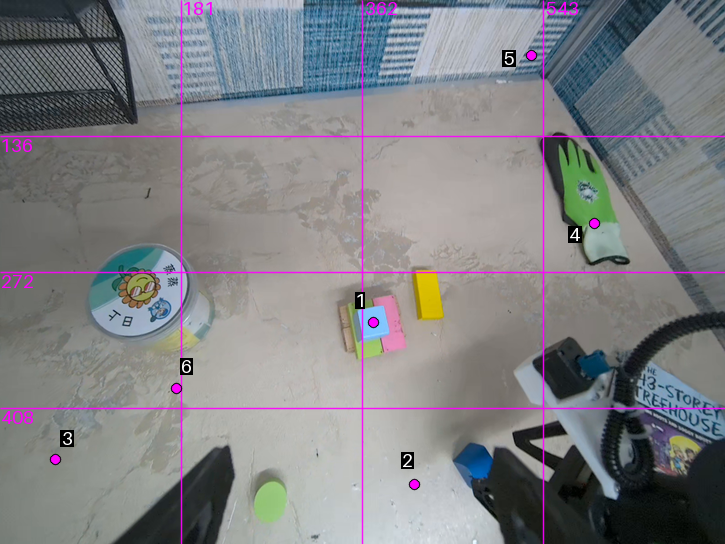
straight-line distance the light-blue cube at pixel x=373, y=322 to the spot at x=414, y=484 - 0.172 m
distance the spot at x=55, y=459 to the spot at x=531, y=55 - 0.933 m
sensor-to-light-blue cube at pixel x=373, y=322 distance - 0.326 m
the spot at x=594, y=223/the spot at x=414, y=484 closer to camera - the spot at x=414, y=484
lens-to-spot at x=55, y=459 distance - 0.283 m
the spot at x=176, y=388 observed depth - 0.321 m
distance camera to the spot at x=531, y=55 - 0.628 m
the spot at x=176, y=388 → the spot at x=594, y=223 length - 0.635 m
